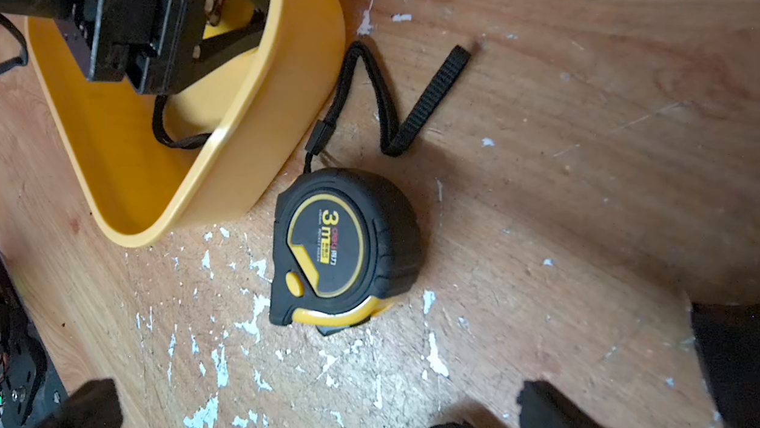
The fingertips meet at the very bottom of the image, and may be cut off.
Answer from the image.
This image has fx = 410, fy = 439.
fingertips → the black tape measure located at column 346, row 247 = 3in
